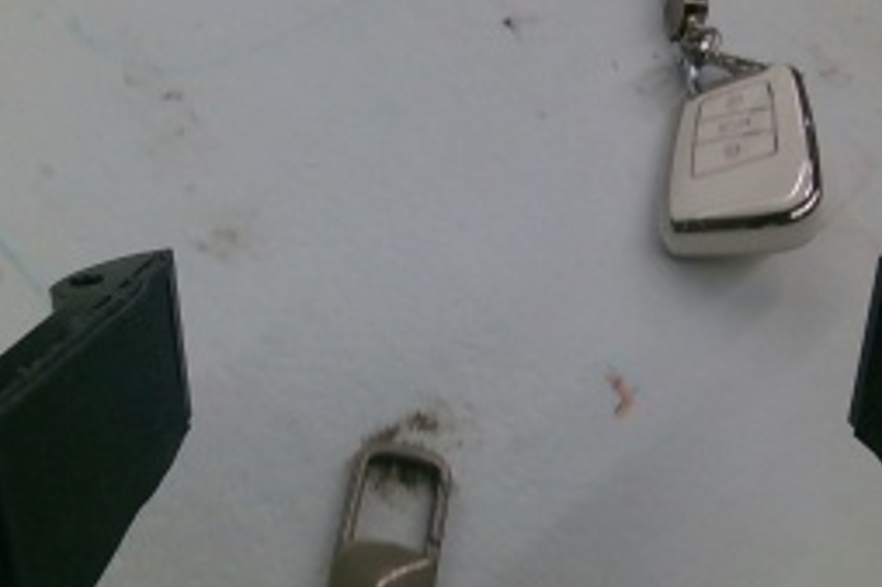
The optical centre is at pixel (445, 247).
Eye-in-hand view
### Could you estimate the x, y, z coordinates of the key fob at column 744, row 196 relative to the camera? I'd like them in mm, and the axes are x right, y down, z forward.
(78, -13, 196)

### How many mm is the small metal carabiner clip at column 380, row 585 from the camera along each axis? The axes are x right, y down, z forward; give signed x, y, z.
(-13, 66, 146)

